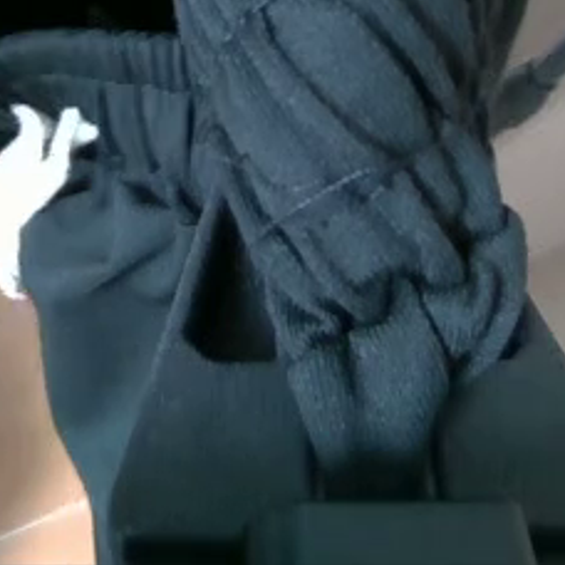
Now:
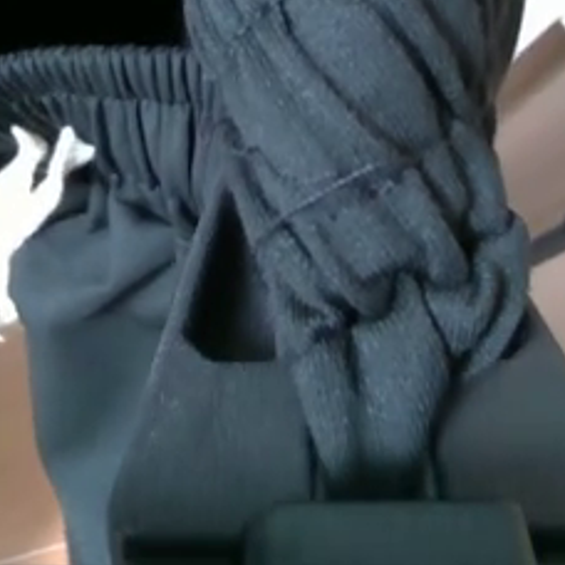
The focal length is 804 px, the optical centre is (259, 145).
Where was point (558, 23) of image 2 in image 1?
out of view
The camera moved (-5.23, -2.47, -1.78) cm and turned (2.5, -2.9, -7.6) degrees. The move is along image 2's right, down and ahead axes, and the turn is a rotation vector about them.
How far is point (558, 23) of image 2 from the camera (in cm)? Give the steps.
Match in image 1: out of view, so can't triangulate
Depth by eye ≈ 84.4 cm
